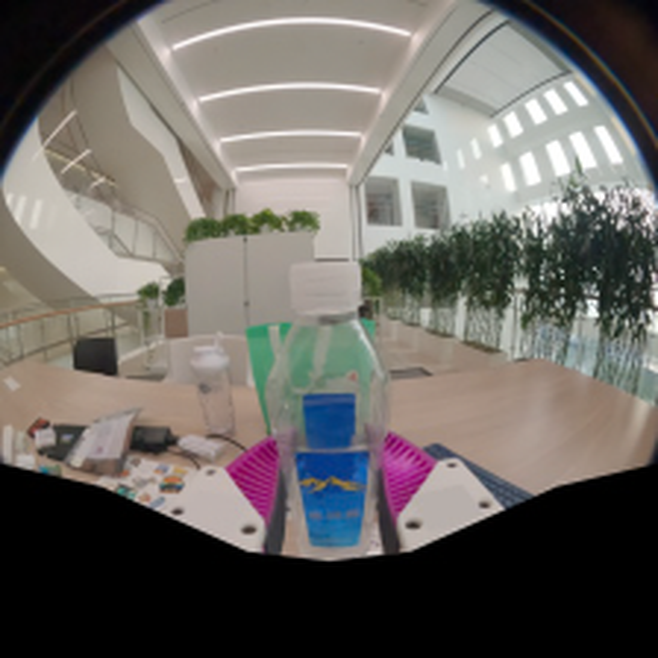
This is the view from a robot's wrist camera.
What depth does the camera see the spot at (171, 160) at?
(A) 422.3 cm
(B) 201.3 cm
(A) 422.3 cm
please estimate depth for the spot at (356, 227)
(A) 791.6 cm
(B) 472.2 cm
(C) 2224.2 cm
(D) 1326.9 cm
(A) 791.6 cm
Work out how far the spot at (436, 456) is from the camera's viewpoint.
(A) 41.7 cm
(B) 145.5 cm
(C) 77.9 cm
(A) 41.7 cm
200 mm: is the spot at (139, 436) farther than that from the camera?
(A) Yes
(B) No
(A) Yes
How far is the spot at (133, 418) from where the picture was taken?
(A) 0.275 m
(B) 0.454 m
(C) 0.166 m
(B) 0.454 m
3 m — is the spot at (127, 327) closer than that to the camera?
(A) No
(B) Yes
(A) No
